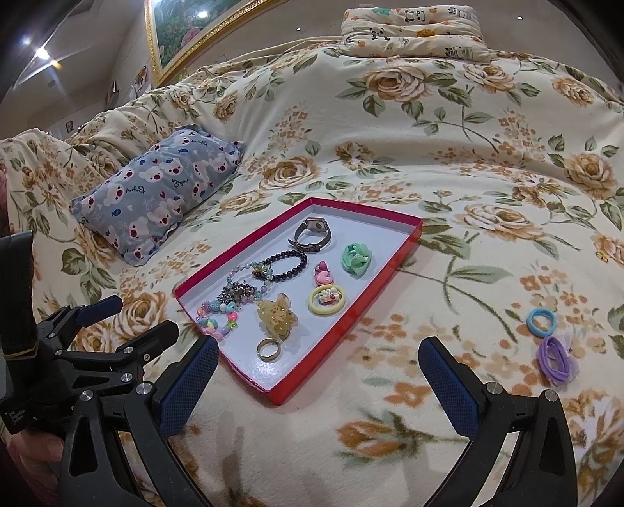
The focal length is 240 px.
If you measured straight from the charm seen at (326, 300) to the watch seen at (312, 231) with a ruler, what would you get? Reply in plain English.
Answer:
A string stretched from the charm seen at (326, 300) to the watch seen at (312, 231) would measure 16.1 centimeters.
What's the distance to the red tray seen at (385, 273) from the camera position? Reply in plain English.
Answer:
From where the picture was taken, the red tray seen at (385, 273) is about 24.6 centimeters away.
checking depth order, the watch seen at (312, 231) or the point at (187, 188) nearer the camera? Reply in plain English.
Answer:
The watch seen at (312, 231) and the point at (187, 188) differ in depth, and the closer of them is the watch seen at (312, 231).
